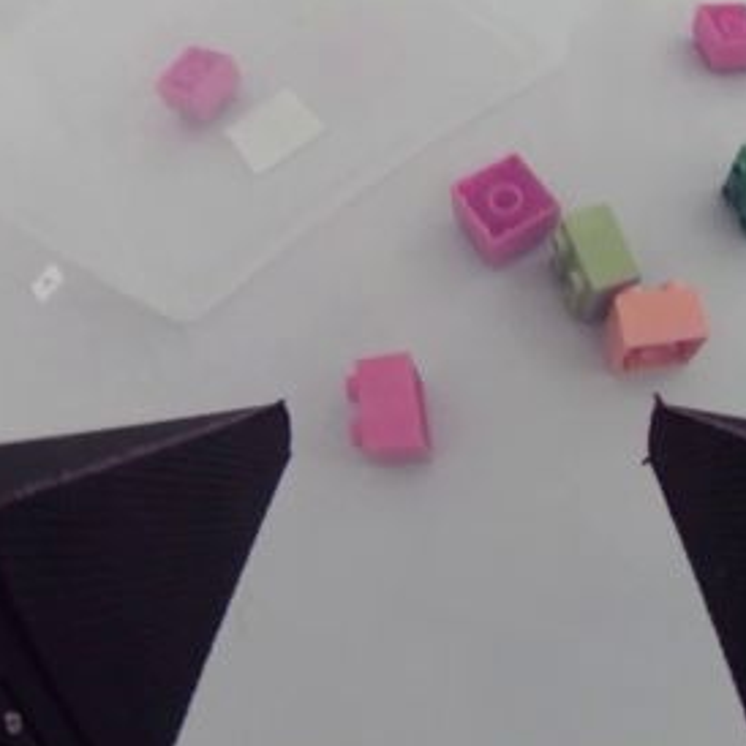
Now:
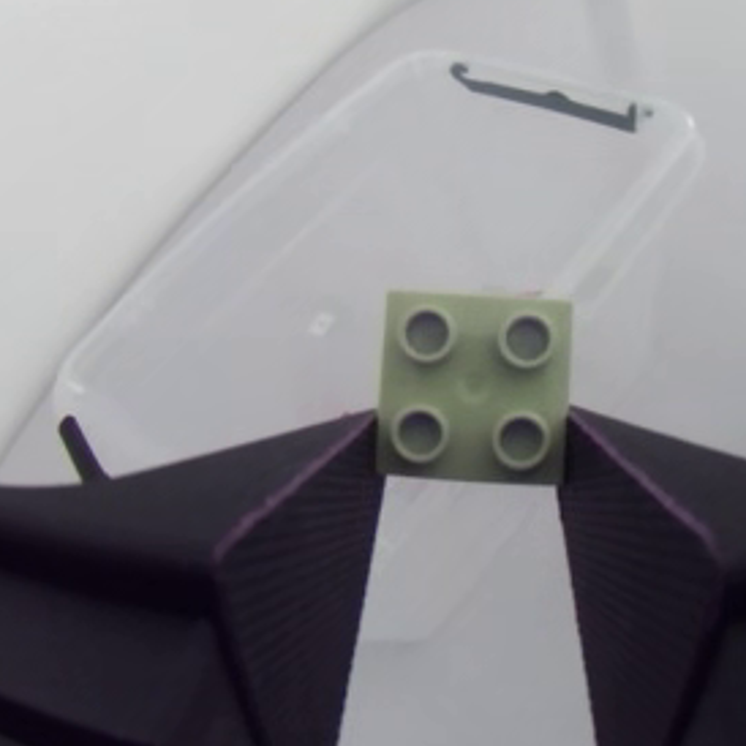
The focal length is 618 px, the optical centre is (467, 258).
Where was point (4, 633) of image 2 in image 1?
on the gripper
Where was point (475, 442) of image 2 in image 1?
moved
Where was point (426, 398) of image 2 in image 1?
moved
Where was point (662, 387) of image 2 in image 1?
[576, 96]
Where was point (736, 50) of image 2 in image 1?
out of view
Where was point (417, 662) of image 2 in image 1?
[174, 350]
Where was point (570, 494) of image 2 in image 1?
on the gripper
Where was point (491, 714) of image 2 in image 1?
hidden
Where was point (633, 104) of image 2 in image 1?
out of view
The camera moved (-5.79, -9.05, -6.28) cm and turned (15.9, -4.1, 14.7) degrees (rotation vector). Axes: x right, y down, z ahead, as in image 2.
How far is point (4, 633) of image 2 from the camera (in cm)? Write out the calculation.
Match in image 1: it moves with the camera, so can't triangulate
Estimated depth ~ 3.1 cm
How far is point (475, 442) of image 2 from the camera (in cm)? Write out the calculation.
Match in image 1: it moved, so can't triangulate
Estimated depth ~ 9.5 cm
